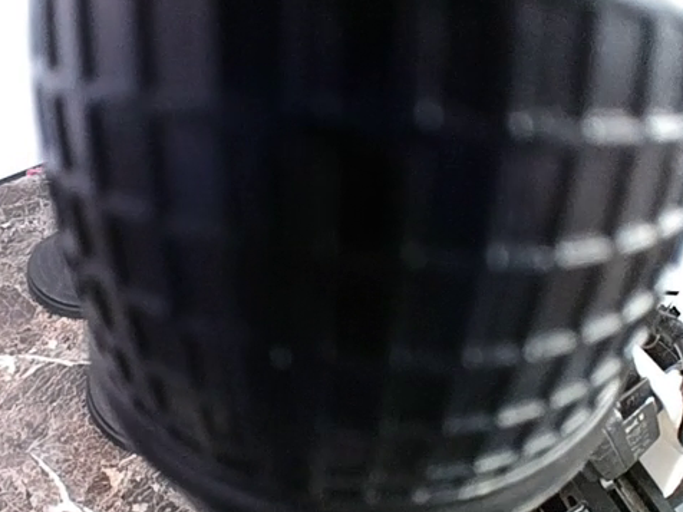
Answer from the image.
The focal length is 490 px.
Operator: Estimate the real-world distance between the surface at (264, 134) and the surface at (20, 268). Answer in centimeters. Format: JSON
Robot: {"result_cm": 45.8}
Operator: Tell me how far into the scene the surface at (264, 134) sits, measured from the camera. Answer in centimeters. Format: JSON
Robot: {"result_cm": 3.3}
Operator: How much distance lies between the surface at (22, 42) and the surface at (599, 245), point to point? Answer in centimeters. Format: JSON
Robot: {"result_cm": 56.6}
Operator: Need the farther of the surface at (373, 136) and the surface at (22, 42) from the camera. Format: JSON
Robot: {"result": "surface at (22, 42)"}
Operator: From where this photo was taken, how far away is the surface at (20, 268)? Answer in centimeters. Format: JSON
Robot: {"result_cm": 38.8}
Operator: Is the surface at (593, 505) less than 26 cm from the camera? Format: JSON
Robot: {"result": true}
